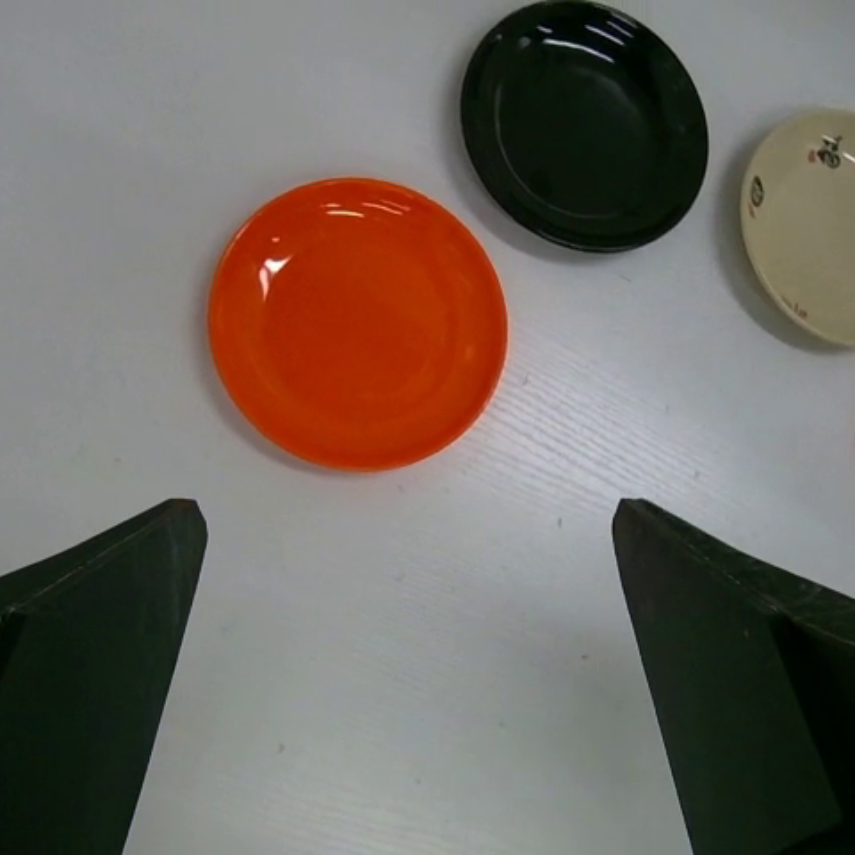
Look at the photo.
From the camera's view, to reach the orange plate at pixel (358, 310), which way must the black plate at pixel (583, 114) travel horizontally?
Left.
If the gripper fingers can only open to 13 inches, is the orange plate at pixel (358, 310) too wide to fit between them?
No.
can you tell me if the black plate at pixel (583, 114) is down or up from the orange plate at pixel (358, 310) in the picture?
Up.
